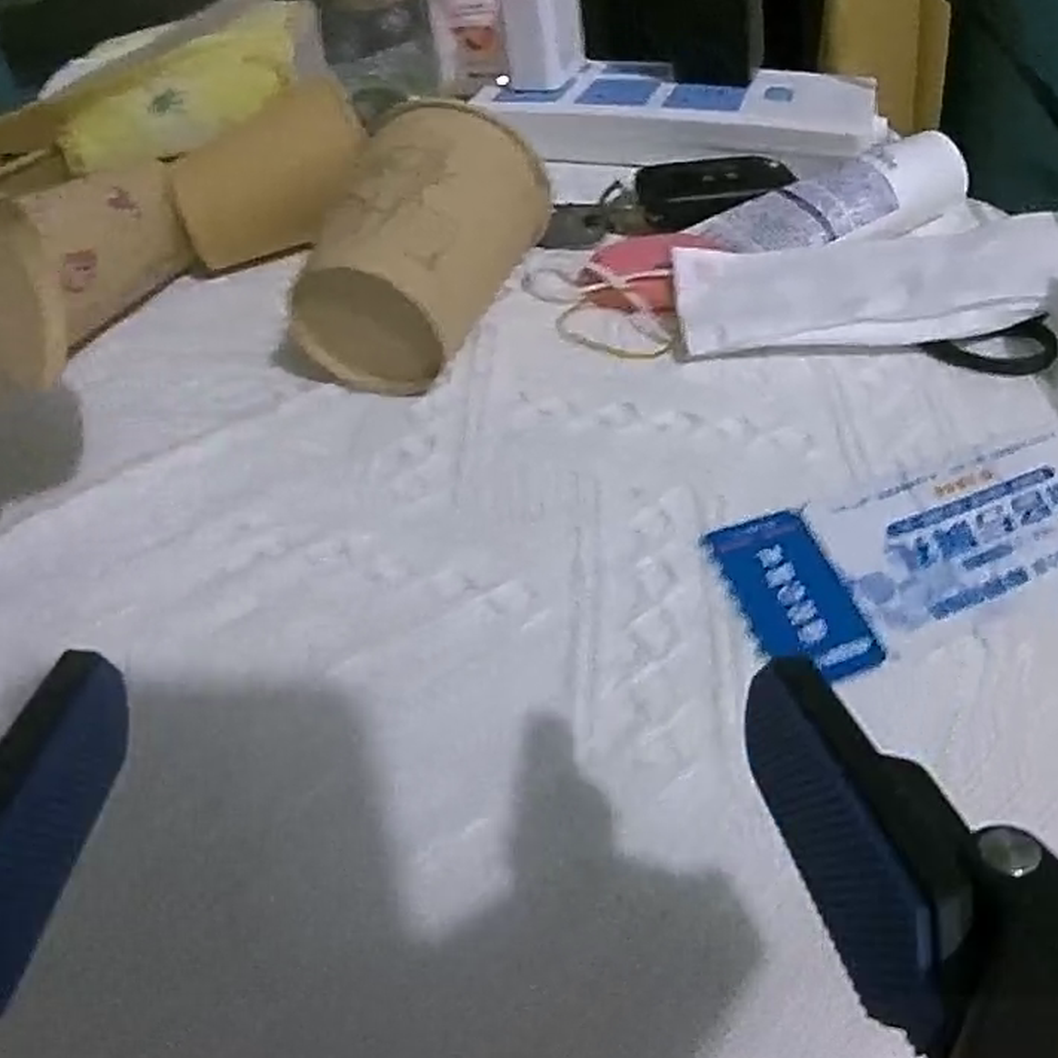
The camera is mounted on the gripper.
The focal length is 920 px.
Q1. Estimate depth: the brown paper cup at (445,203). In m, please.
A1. 0.288 metres.

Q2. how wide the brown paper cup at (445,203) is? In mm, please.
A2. 58 millimetres.

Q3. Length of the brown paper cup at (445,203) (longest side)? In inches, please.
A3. 4.1 inches.

